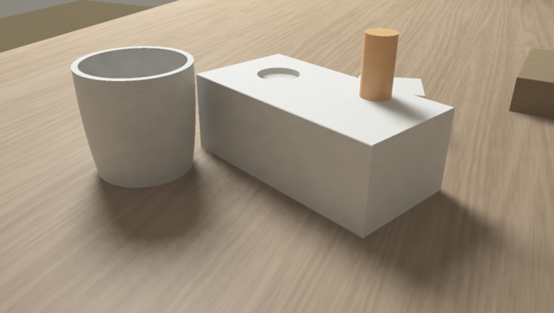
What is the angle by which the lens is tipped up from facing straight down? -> 63 degrees.
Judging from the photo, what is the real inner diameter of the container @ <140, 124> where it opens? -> 7.1 centimeters.
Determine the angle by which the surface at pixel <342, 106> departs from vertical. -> 90 degrees.
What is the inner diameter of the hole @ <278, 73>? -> 3.2 centimeters.
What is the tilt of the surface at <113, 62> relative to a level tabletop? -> 90 degrees.
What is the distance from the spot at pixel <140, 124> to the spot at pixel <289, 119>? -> 9.4 centimeters.
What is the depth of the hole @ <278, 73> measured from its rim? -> 0.5 centimeters.
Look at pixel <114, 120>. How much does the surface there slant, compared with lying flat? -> 87 degrees.
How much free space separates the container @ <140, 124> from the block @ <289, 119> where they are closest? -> 0.8 centimeters.
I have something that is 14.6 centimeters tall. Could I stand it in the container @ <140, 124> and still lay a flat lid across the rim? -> No.
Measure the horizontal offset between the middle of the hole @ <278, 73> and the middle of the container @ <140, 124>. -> 10.2 centimeters.
